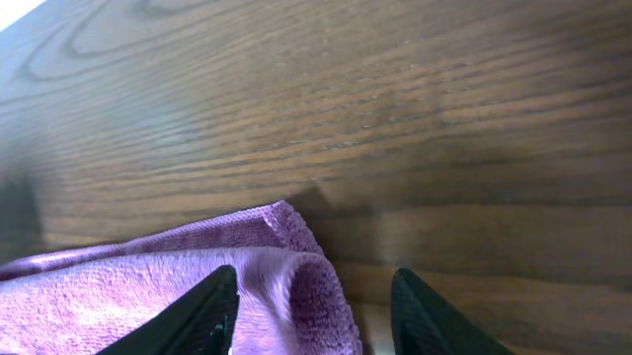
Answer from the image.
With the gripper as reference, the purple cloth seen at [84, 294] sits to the left.
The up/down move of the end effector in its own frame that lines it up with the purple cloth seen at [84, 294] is 1.7 inches down.
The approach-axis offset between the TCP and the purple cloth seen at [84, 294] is 1.7 inches.
